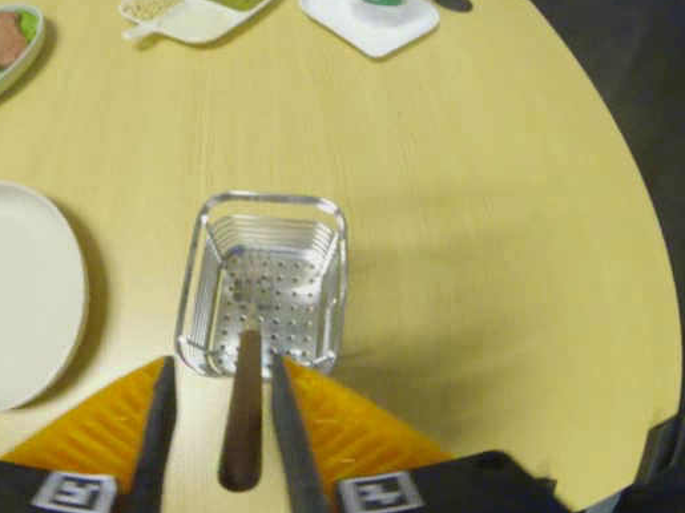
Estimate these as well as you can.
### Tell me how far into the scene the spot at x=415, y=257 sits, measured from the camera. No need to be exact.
33 centimeters.

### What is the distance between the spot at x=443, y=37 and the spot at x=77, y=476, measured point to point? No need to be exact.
51 centimeters.

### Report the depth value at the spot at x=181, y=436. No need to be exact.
27 centimeters.

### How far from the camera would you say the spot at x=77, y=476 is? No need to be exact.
6 centimeters.

